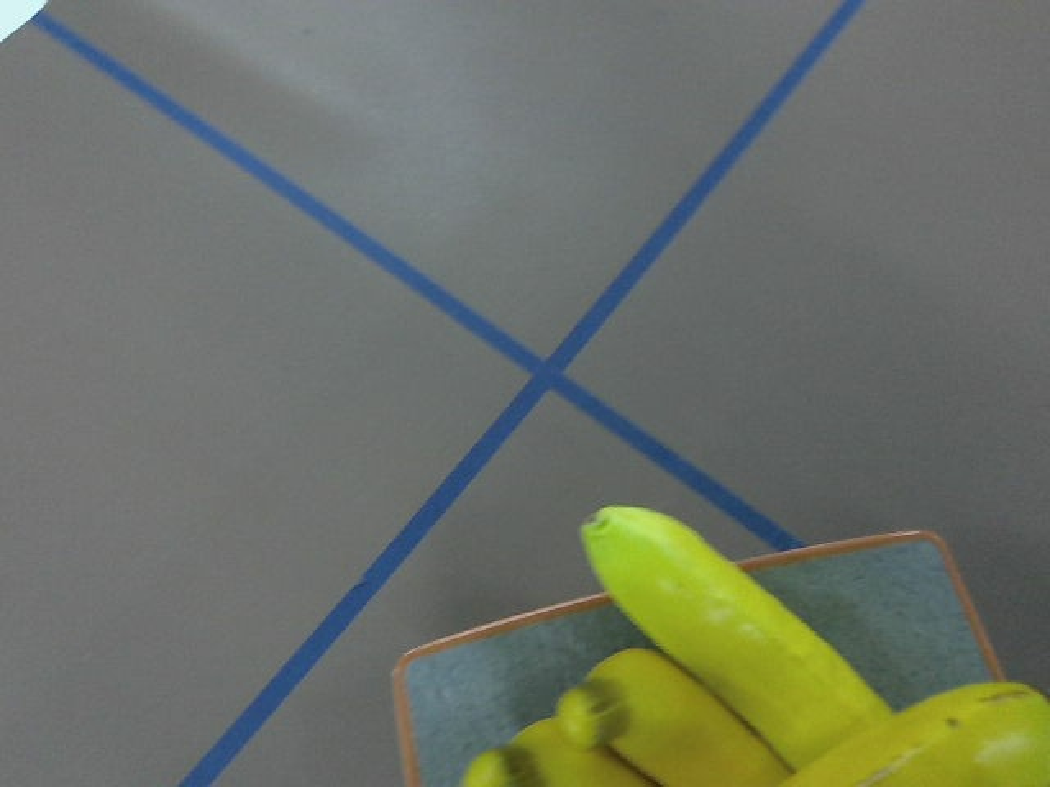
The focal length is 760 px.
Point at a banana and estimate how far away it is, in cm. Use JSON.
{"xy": [706, 614], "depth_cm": 24.3}
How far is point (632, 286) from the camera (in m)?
0.39
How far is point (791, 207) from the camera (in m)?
0.40
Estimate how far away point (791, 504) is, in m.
0.35
